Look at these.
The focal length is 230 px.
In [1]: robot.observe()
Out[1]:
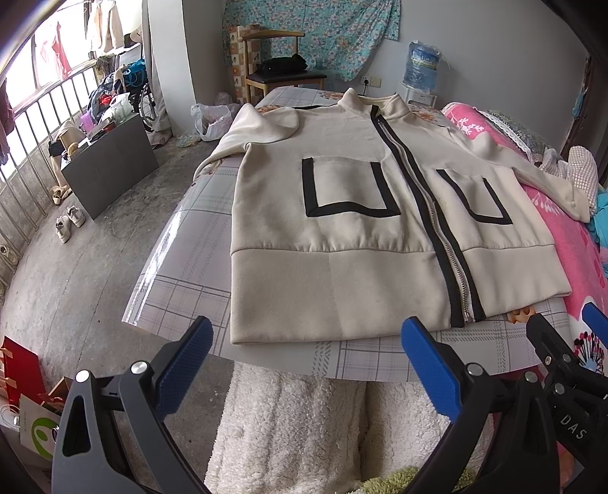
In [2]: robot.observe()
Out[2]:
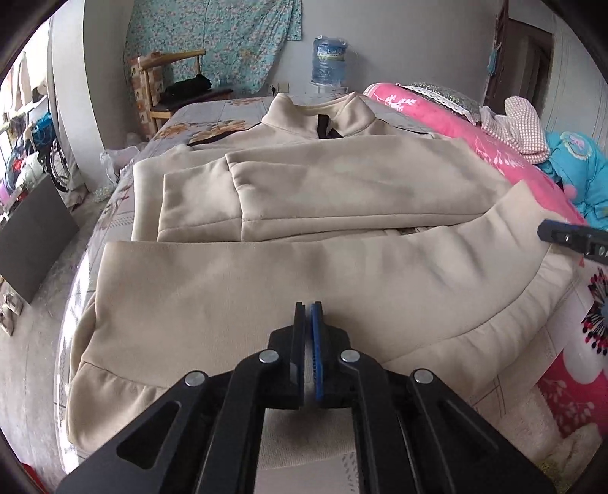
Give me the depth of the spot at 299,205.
16.3 centimetres.

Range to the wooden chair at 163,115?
87.1 centimetres.

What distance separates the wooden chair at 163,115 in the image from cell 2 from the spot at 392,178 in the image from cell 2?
121.5 centimetres.

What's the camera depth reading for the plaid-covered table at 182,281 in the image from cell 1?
21.6 centimetres.

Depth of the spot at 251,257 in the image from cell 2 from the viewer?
13.4 centimetres.

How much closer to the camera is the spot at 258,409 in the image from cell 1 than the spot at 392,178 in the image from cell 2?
4.8 centimetres.

